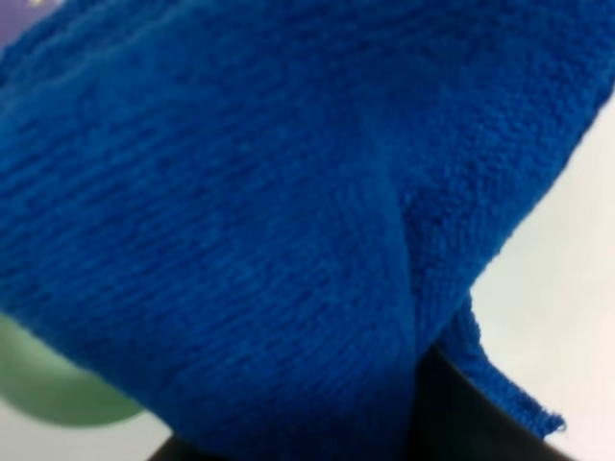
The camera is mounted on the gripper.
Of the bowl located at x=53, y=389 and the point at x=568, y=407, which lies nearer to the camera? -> The bowl located at x=53, y=389
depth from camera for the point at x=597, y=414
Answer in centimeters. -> 39.0 cm
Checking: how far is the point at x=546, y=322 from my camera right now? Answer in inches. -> 15.1 in
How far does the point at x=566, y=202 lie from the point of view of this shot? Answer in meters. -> 0.388 m
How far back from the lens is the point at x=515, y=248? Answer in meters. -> 0.381 m
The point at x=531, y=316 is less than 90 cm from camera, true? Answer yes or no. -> Yes
